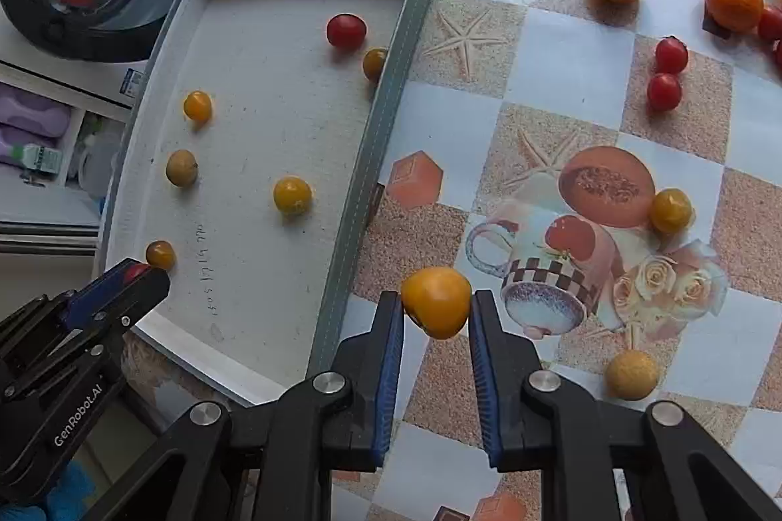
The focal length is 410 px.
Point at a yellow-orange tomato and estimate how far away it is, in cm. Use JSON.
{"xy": [435, 292], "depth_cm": 11.6}
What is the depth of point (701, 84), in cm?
19.4
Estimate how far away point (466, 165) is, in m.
0.22
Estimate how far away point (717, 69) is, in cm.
19.2
